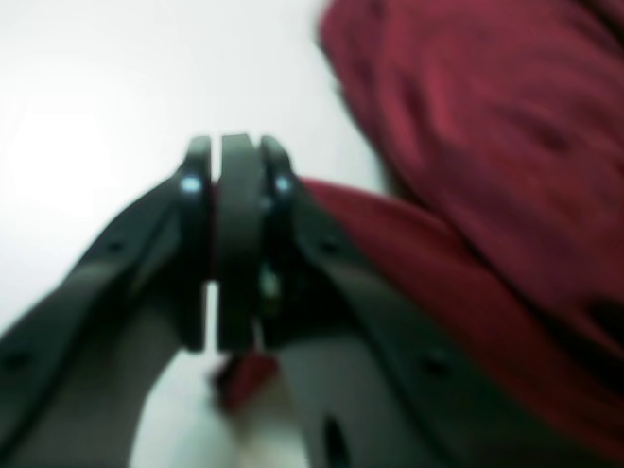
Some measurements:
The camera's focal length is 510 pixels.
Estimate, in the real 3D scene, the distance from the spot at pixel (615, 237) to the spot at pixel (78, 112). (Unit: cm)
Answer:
about 23.0 cm
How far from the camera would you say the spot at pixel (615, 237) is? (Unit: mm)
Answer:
about 241 mm
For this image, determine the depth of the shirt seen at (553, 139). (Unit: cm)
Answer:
about 25.7 cm
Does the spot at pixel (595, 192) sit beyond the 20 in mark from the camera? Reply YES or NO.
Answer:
NO
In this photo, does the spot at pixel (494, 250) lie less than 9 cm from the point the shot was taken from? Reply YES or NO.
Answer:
NO
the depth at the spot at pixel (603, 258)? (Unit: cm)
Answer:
about 23.4 cm
